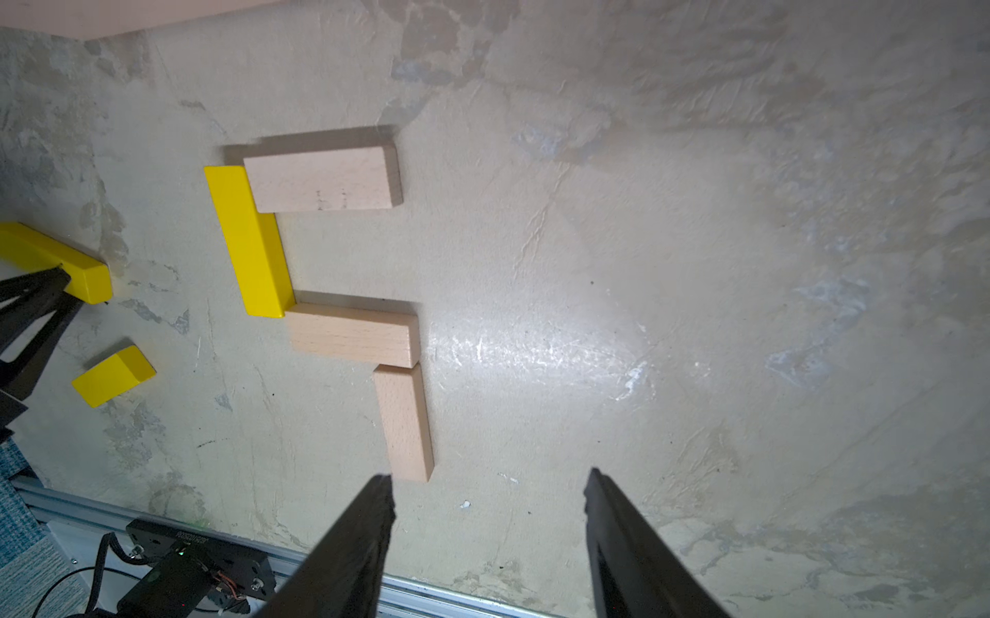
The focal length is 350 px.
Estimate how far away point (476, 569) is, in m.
0.308
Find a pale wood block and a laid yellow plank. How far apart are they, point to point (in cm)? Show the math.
Pale wood block: at (362, 336), depth ≈ 22.5 cm
Laid yellow plank: at (125, 370), depth ≈ 30.1 cm
Gap in the image plane ≈ 23.6 cm
Depth gap = 30.1 - 22.5 = 7.6 cm
Straight-line distance = √(gap in the image plane² + depth gap²) = √(23.6² + 7.6²) = 24.8 cm
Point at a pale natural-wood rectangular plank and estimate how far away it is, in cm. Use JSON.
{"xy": [348, 178], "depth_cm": 18.8}
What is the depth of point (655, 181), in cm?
16.7
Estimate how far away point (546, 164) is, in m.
0.176
